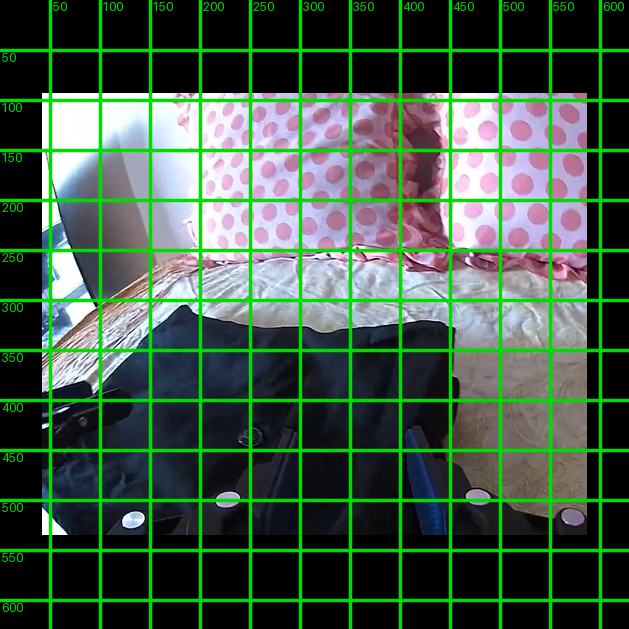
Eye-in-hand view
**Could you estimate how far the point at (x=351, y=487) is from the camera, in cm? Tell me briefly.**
It's roughly 13.5 cm from the lens.

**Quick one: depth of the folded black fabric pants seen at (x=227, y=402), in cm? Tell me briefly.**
21.5 cm or so.

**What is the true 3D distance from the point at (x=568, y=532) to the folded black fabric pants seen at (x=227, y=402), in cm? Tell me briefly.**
Somewhere around 20.8 cm.

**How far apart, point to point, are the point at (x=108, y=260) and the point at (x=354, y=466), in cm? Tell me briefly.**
Just about 109.4 cm.

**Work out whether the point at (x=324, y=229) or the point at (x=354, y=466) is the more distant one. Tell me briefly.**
Looks like the point at (x=324, y=229).

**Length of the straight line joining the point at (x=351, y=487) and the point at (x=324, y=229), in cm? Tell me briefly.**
Just about 40.1 cm.

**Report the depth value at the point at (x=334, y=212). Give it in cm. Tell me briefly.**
Depth: 46.6 cm.

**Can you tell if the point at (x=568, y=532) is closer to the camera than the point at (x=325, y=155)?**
Yes

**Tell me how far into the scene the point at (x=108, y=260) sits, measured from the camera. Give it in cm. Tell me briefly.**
The camera is 92.9 cm from the point at (x=108, y=260).

